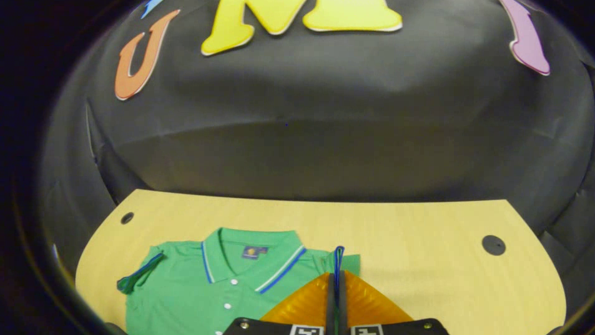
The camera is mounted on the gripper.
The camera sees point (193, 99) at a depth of 0.346 m.
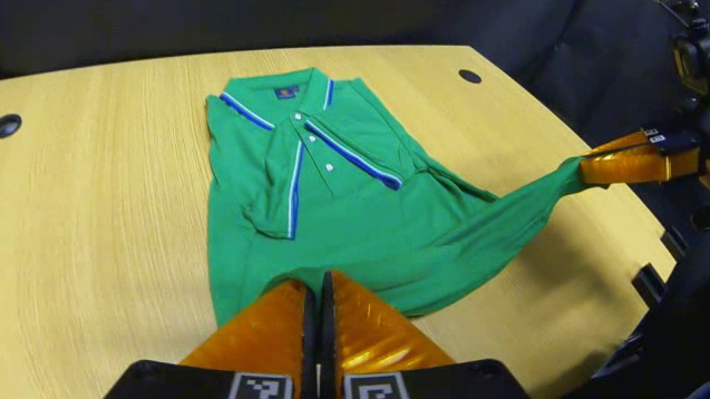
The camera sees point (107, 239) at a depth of 0.260 m.
